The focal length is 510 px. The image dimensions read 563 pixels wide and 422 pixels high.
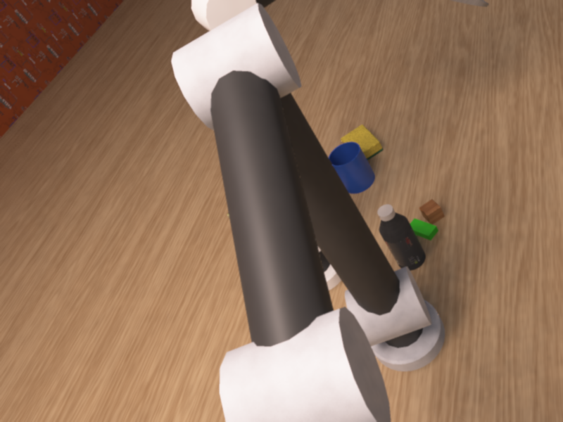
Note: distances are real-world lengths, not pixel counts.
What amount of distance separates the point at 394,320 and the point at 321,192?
0.281 metres

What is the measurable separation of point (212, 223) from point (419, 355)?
779mm

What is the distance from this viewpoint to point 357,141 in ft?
4.378

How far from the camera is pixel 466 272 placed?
3.121ft

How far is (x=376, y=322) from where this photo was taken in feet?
2.673

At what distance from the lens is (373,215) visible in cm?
117.0

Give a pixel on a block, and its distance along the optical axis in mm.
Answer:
(424,228), 1050 mm

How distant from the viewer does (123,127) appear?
2321 mm

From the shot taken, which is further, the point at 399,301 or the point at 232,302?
the point at 232,302

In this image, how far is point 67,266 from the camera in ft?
5.623

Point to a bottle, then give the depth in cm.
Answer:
[400,238], 95.2 cm

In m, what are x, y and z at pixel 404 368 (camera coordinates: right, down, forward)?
(0.212, 0.272, 0.871)

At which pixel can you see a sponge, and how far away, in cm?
(364, 141), 132.0 cm

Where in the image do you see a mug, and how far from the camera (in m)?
(354, 170), 1.197 m

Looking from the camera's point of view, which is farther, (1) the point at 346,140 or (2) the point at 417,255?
(1) the point at 346,140

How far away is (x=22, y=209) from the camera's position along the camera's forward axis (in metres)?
2.263

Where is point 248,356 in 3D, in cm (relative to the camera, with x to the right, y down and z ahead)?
(-2.8, 12.3, 42.5)

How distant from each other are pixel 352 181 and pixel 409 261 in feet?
0.957

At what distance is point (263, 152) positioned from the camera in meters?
0.494

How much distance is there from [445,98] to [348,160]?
0.312 meters

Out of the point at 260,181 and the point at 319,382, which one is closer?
the point at 319,382
